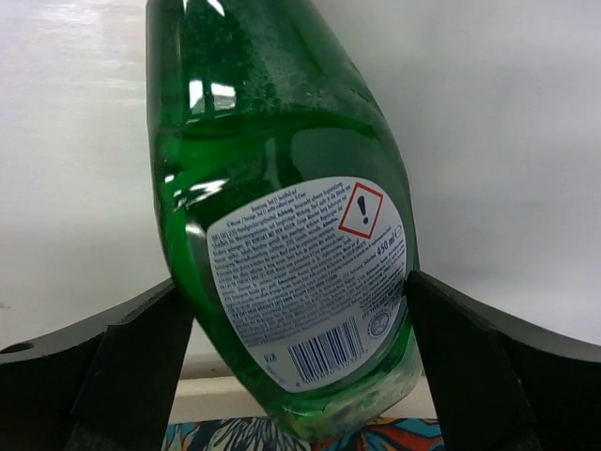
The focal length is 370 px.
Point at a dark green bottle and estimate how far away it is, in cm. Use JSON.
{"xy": [285, 215], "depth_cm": 9.6}
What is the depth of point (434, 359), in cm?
11.7
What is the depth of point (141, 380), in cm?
9.8
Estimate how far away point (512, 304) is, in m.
0.21
